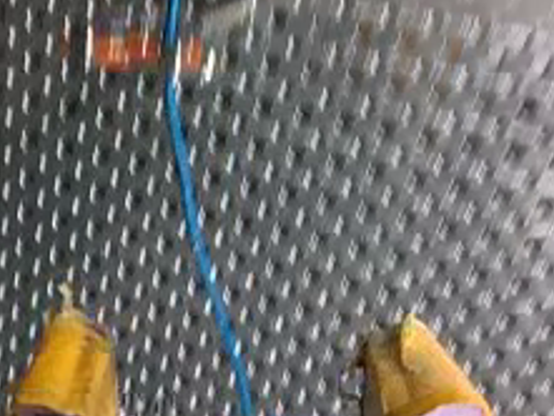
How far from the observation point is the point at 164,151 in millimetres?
388

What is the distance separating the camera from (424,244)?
38.4cm

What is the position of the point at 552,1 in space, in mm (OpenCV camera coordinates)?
(119, -89, 341)

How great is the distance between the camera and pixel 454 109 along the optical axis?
360mm

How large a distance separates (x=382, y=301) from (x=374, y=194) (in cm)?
5.9

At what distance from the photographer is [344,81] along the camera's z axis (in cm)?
36.2

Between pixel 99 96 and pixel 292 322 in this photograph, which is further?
pixel 292 322

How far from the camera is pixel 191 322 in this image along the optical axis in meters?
0.415

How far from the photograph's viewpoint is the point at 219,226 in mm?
394

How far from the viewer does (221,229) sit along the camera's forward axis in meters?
0.395

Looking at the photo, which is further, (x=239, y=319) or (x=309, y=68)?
(x=239, y=319)

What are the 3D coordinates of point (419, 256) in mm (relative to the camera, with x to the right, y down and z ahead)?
(72, 25, 385)

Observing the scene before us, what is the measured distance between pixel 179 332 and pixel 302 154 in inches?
4.87

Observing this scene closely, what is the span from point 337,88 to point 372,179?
0.157 ft

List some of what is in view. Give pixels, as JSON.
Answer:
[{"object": "blue cable", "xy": [189, 199]}]

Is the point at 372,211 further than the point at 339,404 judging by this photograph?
No

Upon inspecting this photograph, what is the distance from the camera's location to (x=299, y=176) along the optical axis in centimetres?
37.9

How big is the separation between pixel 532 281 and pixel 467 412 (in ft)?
0.902
